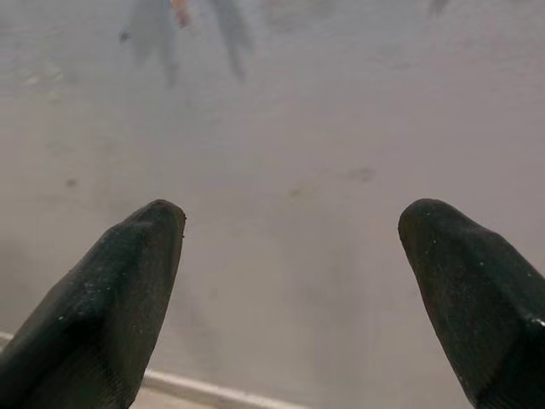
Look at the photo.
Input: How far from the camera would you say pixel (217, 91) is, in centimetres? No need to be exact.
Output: 33 centimetres
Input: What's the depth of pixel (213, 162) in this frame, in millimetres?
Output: 388 millimetres
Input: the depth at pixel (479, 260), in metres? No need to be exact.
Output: 0.07 metres
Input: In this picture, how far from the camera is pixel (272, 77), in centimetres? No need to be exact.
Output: 31 centimetres
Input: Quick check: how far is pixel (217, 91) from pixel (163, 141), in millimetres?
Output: 98 millimetres
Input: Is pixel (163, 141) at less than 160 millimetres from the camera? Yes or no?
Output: No
